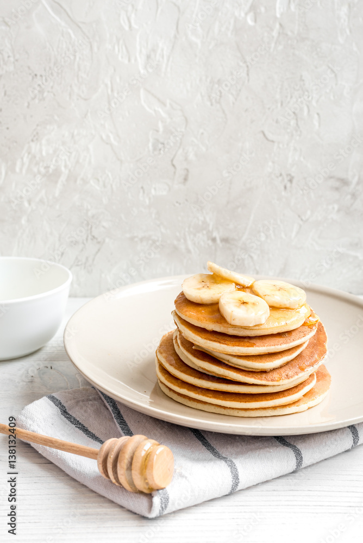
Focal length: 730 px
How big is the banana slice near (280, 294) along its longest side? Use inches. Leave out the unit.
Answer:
1.4
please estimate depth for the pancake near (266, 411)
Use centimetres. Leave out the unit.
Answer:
42.6
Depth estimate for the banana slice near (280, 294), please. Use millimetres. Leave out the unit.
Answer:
454
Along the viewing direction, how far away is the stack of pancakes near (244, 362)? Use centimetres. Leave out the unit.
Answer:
42.3
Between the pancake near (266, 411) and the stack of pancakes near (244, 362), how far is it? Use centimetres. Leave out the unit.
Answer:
3.2
